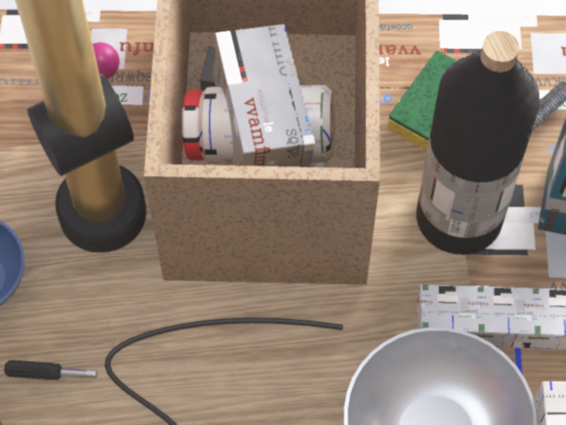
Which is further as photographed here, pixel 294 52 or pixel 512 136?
pixel 294 52

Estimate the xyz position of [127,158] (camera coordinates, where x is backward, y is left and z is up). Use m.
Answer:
(-1.493, 0.159, 0.056)

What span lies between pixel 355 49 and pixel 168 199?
35.1 cm

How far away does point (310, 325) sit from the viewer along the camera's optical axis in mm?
1406

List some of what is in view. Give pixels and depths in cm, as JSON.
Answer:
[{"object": "box", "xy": [263, 97], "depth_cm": 131.4}, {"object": "bottle", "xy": [477, 146], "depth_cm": 124.8}]

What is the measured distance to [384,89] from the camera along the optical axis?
1530 mm

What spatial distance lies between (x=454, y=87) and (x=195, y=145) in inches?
10.12

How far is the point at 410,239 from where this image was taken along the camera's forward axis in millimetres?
1452

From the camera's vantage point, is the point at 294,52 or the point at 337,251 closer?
the point at 337,251

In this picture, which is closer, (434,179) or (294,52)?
(434,179)

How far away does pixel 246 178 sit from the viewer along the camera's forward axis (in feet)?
4.049

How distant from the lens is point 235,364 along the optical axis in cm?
139.3

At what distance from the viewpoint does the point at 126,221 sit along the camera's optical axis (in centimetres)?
142.1

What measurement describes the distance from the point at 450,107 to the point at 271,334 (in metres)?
0.307

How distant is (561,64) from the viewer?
1.544 meters

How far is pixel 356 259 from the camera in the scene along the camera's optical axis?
137.8 cm

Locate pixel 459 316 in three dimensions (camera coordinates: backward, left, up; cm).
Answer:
(-137.5, -16.7, -9.8)

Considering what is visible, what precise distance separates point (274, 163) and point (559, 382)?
0.322 metres
